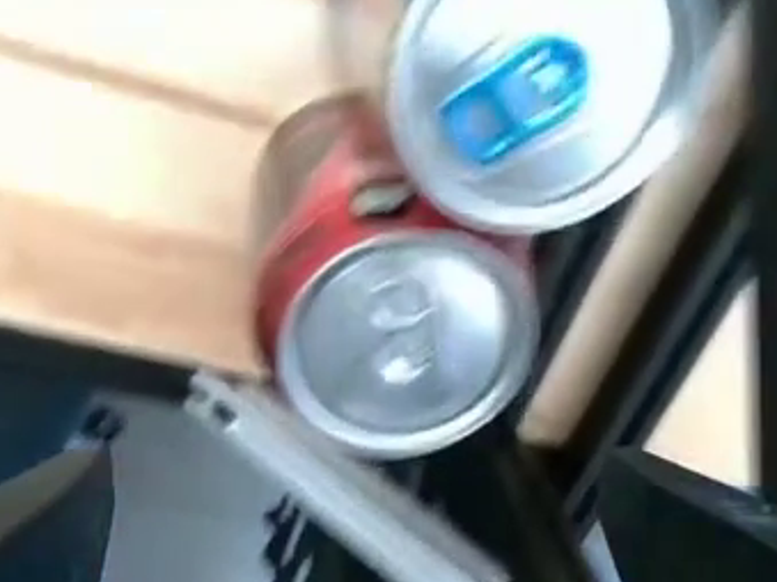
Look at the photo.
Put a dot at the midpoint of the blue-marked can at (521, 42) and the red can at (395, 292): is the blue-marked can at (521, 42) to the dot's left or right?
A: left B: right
B: right
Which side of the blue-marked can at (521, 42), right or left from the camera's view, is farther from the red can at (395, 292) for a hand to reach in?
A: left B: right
B: right
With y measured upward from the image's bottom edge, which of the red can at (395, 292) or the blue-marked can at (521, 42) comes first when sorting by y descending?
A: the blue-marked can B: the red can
A: the blue-marked can
